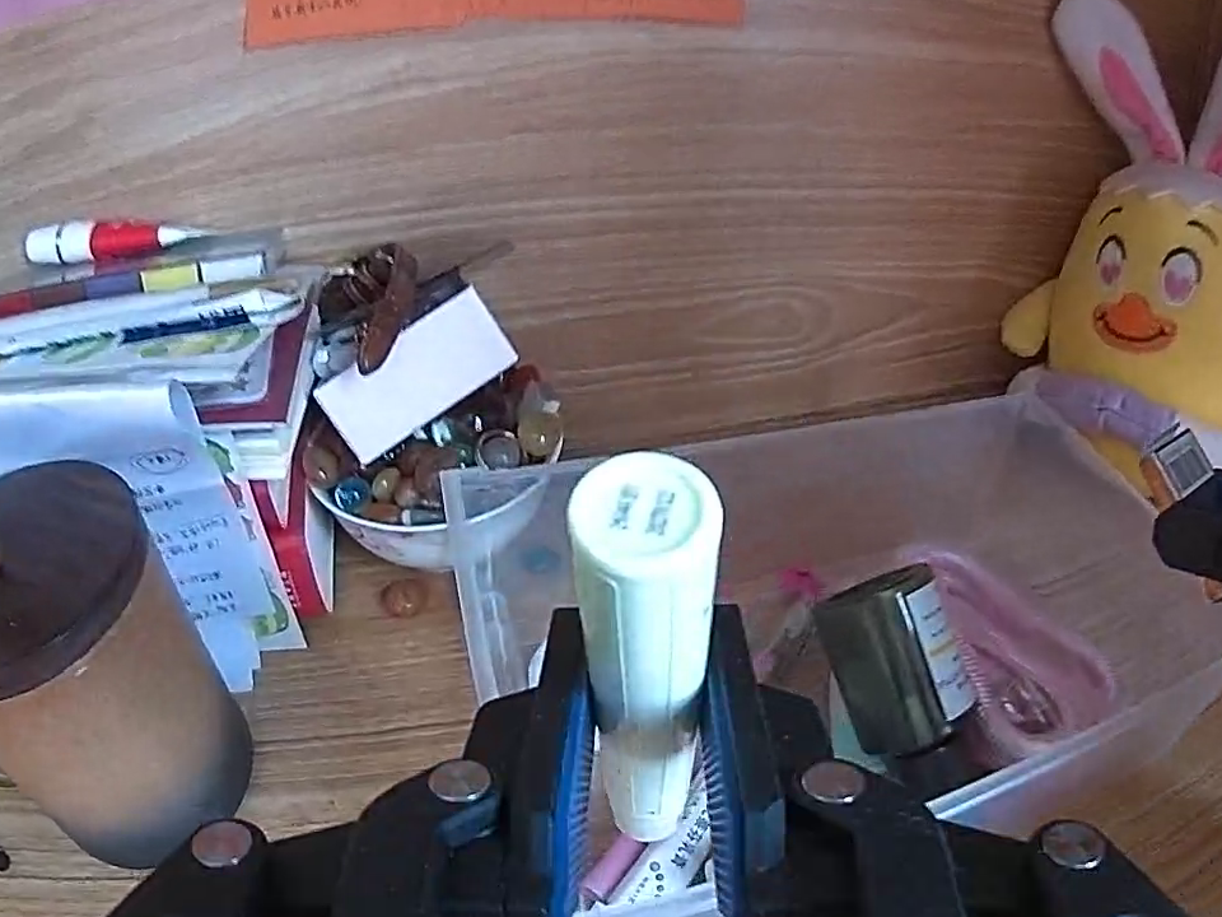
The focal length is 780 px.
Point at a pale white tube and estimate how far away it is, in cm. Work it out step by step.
Position in the image: (653, 637)
Edges: (586, 647), (708, 647)
Apparent size = 708 - 586 = 122 px
True size ≈ 1.5 cm
Distance from the camera = focal length · true size / apparent size = 780 · 1.5 / 122 = 9.6 cm
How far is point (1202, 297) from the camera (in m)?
0.307
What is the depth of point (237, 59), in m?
0.255
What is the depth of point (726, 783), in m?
0.076
